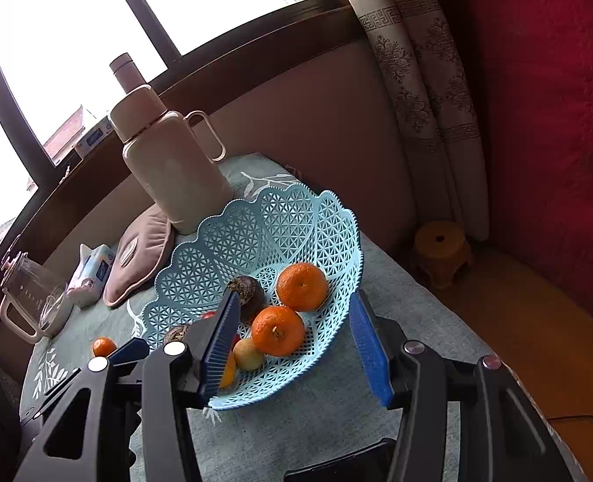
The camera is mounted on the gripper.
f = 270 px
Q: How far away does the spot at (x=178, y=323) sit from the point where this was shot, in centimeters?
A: Maybe 24.7 centimeters.
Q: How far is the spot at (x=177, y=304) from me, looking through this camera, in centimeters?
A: Somewhere near 25.9 centimeters.
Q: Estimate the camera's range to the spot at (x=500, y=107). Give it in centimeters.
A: The spot at (x=500, y=107) sits about 55.6 centimeters away.
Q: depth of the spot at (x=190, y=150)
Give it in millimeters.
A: Its depth is about 374 millimeters.
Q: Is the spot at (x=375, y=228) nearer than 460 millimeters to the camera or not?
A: no
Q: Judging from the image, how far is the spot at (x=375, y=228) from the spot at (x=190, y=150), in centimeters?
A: roughly 74.2 centimeters
